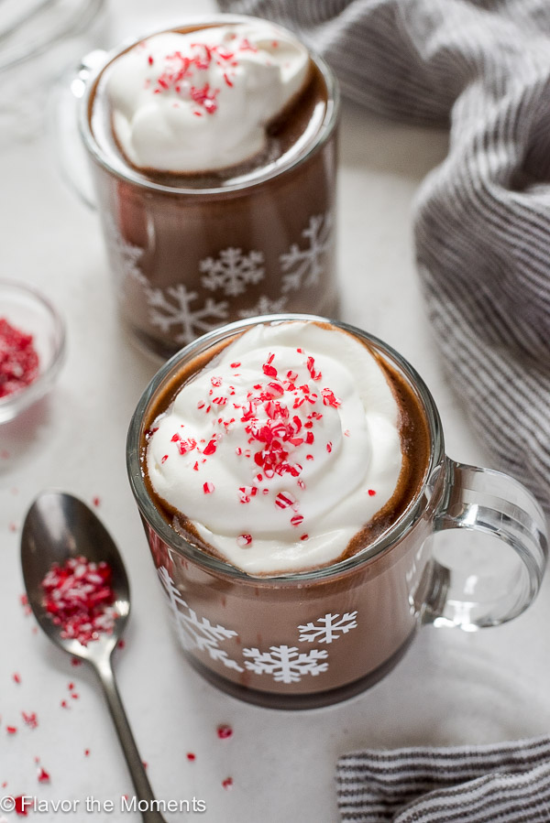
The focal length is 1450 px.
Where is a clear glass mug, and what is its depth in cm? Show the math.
Position in the image: (211, 226)
Endpoints: (84, 199), (335, 248)
Size in the image = sqrt((335 - 84)^2 + (248 - 199)^2) = 256 px
Physical size: about 8.2 cm
Distance = focal length * physical size / size in the image = 1450 * 8.2 / 256 = 46.4 cm
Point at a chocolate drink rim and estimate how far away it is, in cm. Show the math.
Position in the image: (283, 577)
Endpoints: (126, 467), (443, 448)
Size in the image = sqrt((443 - 126)^2 + (467 - 448)^2) = 318 px
Physical size: about 8.5 cm
Distance = focal length * physical size / size in the image = 1450 * 8.5 / 318 = 38.8 cm
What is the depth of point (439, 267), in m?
0.509
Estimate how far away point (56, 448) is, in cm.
49.7
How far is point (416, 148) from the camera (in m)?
0.564
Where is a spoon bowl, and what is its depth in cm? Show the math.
Position in the image: (61, 543)
Endpoints: (47, 492), (102, 656)
Size in the image = sqrt((102 - 47)^2 + (656 - 492)^2) = 173 px
Physical size: about 5.5 cm
Distance = focal length * physical size / size in the image = 1450 * 5.5 / 173 = 46.1 cm
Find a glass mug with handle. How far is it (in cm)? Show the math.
Position in the image: (206, 174)
Endpoints: (187, 26), (228, 319)
Size in the image = sqrt((228 - 187)^2 + (319 - 26)^2) = 296 px
Physical size: about 9.4 cm
Distance = focal length * physical size / size in the image = 1450 * 9.4 / 296 = 46.0 cm
